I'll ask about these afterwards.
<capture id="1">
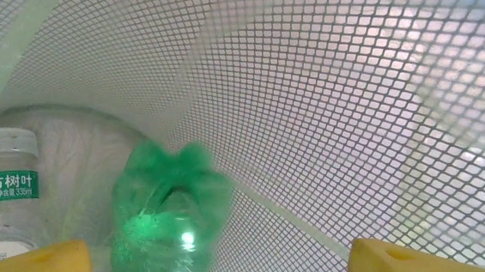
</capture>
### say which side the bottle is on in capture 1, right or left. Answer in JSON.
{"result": "left"}

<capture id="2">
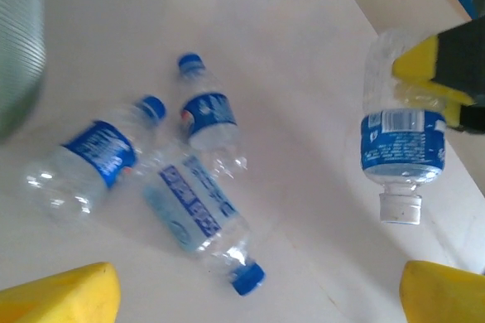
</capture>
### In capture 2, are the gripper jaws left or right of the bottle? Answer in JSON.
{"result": "right"}

